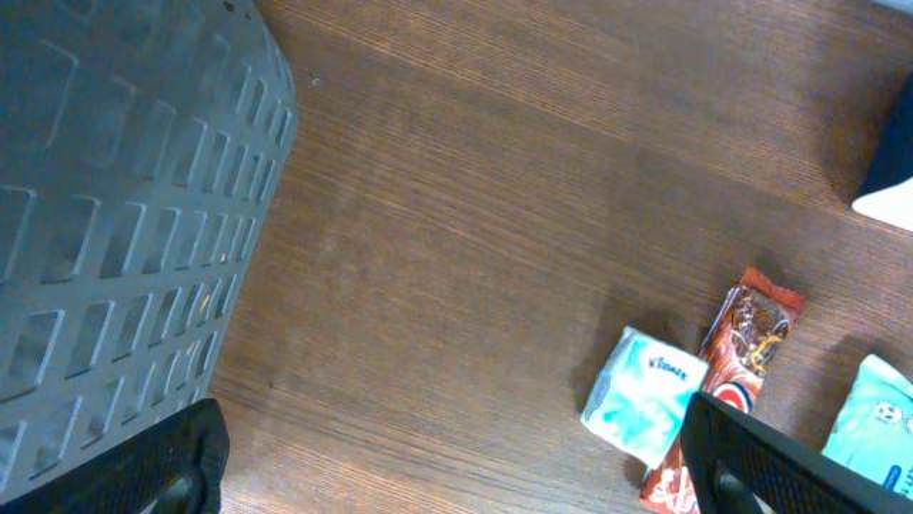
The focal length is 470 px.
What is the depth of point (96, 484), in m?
0.064
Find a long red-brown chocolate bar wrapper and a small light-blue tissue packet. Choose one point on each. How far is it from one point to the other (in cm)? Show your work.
Long red-brown chocolate bar wrapper: pixel (762, 307), depth ≈ 29.7 cm
Small light-blue tissue packet: pixel (651, 376), depth ≈ 29.4 cm
Difference in the image plane ≈ 8.6 cm
Depth difference = 29.7 − 29.4 = 0.3 cm
Total distance = √(difference in the image plane² + depth difference²) = √(8.6² + 0.3²) = 8.6 cm
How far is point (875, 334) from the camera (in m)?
0.324
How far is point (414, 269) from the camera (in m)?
0.328
